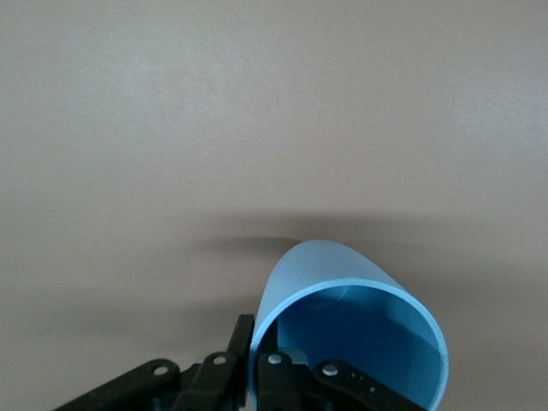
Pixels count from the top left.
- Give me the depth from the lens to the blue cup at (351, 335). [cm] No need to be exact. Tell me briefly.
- 21 centimetres or so.
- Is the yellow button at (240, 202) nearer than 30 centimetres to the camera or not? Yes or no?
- No yellow button in view, so I can't say.
